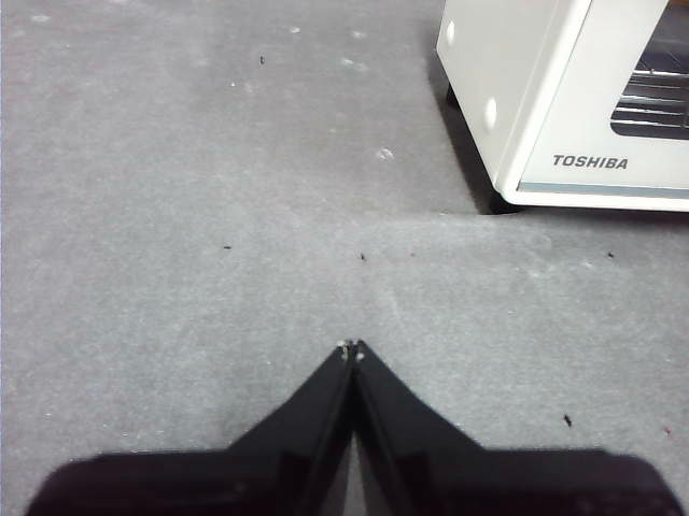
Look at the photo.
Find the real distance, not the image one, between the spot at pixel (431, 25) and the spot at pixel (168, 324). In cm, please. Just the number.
46.5
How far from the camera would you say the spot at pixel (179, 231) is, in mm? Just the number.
267
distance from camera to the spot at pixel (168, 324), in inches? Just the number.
8.8
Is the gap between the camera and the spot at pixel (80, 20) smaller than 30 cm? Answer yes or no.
no
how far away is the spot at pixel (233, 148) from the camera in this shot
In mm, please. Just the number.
330
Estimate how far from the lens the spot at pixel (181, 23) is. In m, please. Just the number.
0.482
